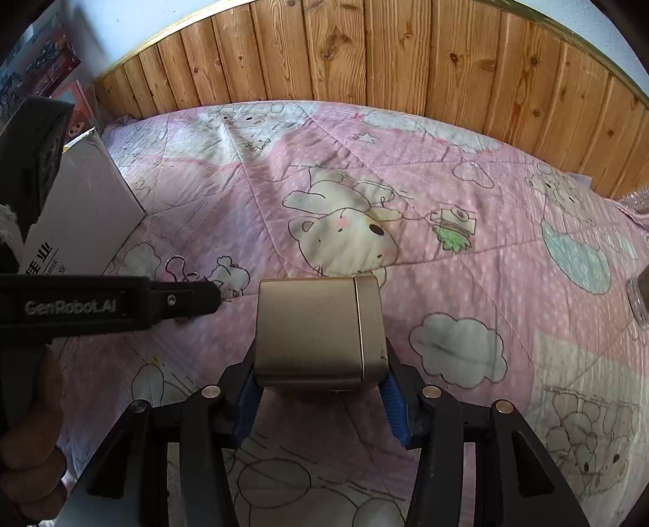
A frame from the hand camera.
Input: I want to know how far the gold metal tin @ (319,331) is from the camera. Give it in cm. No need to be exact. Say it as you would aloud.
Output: nine centimetres
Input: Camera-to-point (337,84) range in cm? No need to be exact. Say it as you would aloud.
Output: thirty-three centimetres
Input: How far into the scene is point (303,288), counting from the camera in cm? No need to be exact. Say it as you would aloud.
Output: eleven centimetres
